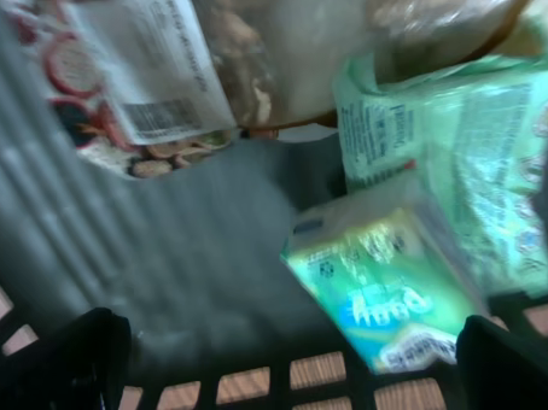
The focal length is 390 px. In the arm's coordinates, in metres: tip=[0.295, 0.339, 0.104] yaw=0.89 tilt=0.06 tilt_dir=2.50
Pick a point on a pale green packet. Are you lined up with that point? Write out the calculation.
Pale green packet: pixel (461, 121)
Going straight down, the gripper lands at: (287, 244)
Gap right in the picture ≈ 0.055 m
Gap up in the picture ≈ 0.042 m
Picture right, in the arm's axes = (cos(yaw), sin(yaw)) = (cos(0.89), sin(0.89)) = (0.629, 0.777)
Picture up, in the arm's axes = (-sin(yaw), cos(yaw)) = (-0.777, 0.629)
Move = gap right * picture right + gap up * picture up = 0.055 * (0.629, 0.777) + 0.042 * (-0.777, 0.629) = (0.002, 0.069) m
Target = tip + move = (0.295, 0.339) + (0.002, 0.069) = (0.297, 0.408) m
Distance to move = sqrt(0.002^2 + 0.069^2) = 0.069 m
Lined up (within 0.02 m)? 0.069 >= 0.02, so no
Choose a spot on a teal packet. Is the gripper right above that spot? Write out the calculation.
Teal packet: pixel (373, 255)
Going straight down, the gripper lands at: (287, 244)
Gap right in the picture ≈ 0.027 m
Gap up in the picture ≈ 0.001 m
Picture right, in the arm's axes = (cos(yaw), sin(yaw)) = (cos(0.89), sin(0.89)) = (0.629, 0.777)
Picture up, in the arm's axes = (-sin(yaw), cos(yaw)) = (-0.777, 0.629)
Move = gap right * picture right + gap up * picture up = 0.027 * (0.629, 0.777) + 0.001 * (-0.777, 0.629) = (0.016, 0.022) m
Target = tip + move = (0.295, 0.339) + (0.016, 0.022) = (0.311, 0.361) m
Distance to move = sqrt(0.016^2 + 0.022^2) = 0.027 m
Lined up (within 0.02 m)? 0.027 >= 0.02, so no
